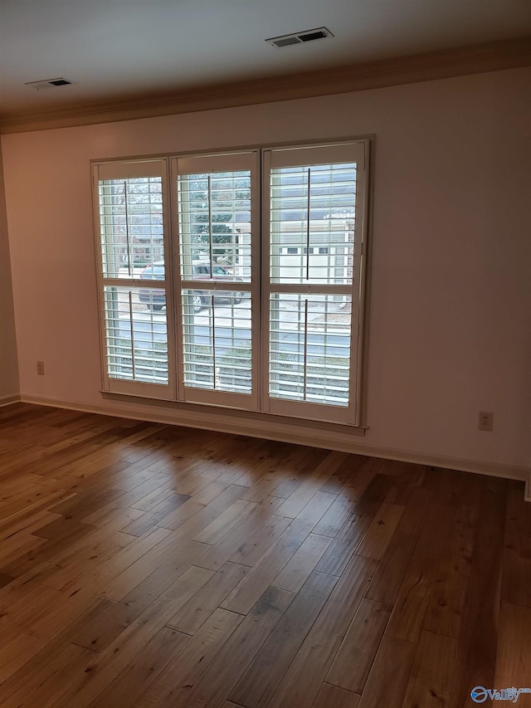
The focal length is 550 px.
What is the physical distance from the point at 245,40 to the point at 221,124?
0.91m

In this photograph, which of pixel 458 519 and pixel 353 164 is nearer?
pixel 458 519

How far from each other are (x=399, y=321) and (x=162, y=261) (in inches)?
72.1

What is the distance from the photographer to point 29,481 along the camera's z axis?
3.29 metres

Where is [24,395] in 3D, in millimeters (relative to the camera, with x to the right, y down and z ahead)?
(-2242, 386, 5098)

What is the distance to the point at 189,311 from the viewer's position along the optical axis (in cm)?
413

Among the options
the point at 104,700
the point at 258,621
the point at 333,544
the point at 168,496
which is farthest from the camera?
the point at 168,496

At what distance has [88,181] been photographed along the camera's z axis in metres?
4.39

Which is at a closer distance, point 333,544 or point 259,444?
point 333,544

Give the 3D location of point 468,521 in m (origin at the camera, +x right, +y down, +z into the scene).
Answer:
(1.03, 0.85, 2.79)

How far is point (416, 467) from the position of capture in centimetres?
349

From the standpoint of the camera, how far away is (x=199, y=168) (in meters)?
3.89

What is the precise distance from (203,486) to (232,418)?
3.15 feet

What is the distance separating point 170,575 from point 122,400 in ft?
7.97

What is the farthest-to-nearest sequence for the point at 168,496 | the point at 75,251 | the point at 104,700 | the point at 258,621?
the point at 75,251 → the point at 168,496 → the point at 258,621 → the point at 104,700

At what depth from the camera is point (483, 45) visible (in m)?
2.99

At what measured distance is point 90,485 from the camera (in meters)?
3.23

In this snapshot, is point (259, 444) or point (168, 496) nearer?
point (168, 496)

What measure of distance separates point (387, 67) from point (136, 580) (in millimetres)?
3091

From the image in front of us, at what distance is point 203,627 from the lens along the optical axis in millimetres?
2014

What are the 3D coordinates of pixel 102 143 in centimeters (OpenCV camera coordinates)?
(-127, -164, 428)

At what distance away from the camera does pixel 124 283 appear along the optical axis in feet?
14.2

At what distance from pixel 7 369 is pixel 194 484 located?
2.64 meters
